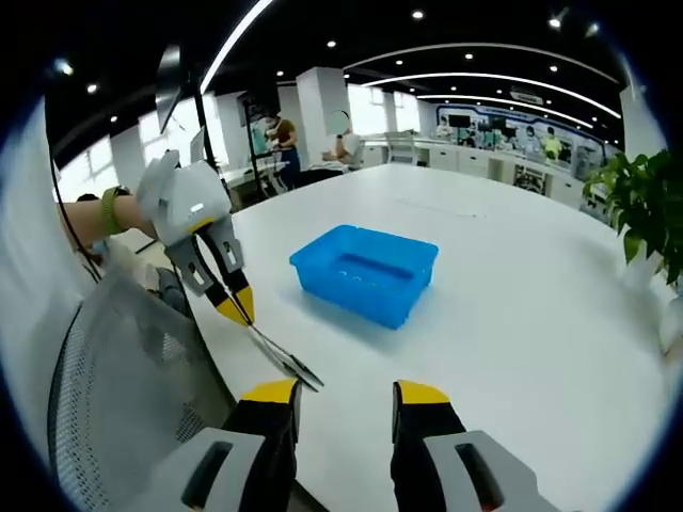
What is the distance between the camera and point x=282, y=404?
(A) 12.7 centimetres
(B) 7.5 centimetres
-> (B) 7.5 centimetres
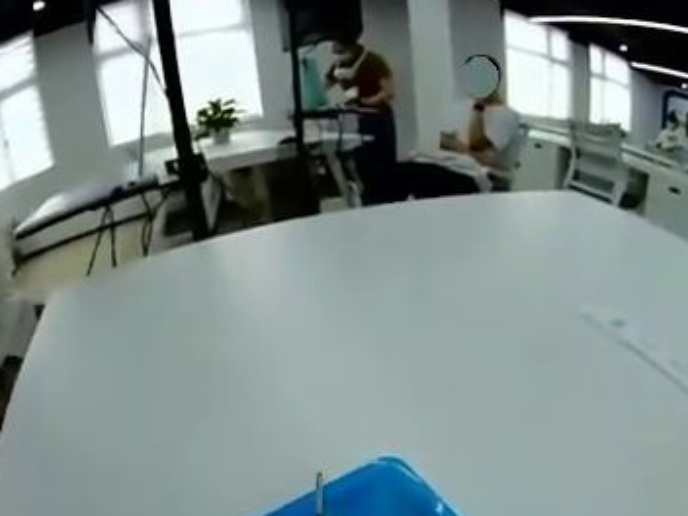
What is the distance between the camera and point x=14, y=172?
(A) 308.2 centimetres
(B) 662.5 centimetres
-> (A) 308.2 centimetres
